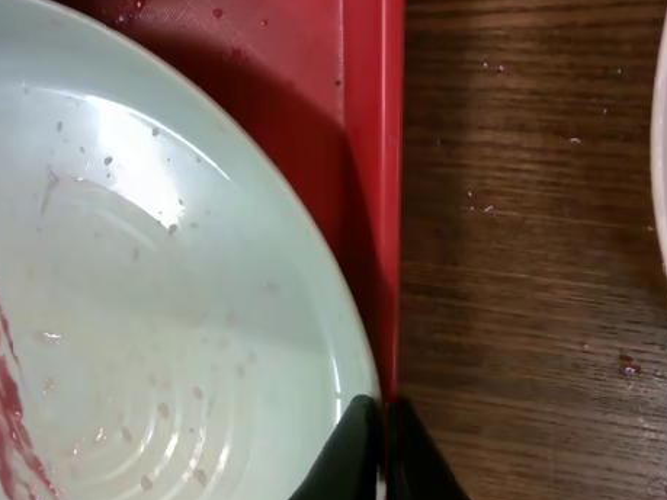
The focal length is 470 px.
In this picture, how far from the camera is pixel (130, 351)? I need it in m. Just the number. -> 0.129
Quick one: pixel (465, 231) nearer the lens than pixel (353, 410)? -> nope
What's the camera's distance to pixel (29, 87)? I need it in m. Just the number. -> 0.117
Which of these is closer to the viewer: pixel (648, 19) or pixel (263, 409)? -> pixel (648, 19)
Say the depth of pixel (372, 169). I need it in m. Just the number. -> 0.103
